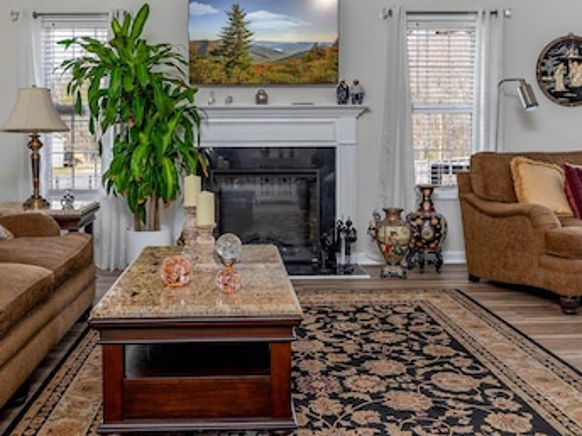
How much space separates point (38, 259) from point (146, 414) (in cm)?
119

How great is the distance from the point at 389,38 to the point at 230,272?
344 centimetres

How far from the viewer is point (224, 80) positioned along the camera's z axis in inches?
204

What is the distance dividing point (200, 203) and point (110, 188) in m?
2.42

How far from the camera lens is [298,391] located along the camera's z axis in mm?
2650

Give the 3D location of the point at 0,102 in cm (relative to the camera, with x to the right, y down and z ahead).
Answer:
(-234, -94, 526)

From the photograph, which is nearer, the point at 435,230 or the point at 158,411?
the point at 158,411

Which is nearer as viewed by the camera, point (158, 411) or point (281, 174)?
point (158, 411)

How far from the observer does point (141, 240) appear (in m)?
4.84

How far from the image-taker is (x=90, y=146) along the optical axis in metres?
5.36

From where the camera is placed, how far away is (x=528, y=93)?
4955 millimetres

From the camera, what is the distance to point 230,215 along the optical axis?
17.5 feet

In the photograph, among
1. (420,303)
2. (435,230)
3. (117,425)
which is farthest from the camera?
(435,230)

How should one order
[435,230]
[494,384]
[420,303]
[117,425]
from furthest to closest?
[435,230] → [420,303] → [494,384] → [117,425]

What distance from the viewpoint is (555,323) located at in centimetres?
368

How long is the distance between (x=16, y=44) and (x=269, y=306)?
4136mm

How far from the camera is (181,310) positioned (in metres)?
2.10

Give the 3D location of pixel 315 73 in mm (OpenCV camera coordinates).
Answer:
(198, -1169, 5190)

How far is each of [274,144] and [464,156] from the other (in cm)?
164

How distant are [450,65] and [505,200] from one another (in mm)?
1422

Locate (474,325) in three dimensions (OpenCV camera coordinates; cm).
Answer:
(101, 59, 362)

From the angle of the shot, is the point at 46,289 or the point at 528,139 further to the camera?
the point at 528,139

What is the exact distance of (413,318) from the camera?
148 inches
